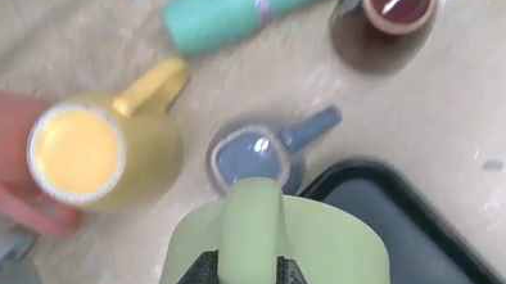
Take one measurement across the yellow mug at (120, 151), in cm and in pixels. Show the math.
True size ≈ 7.5 cm
Edge pixels: (97, 91), (141, 203)
Apparent size = √((141 − 97)² + (203 − 91)²) = 120 px
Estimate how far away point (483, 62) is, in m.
0.399
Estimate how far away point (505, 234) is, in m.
0.404
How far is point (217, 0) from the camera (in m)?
0.358
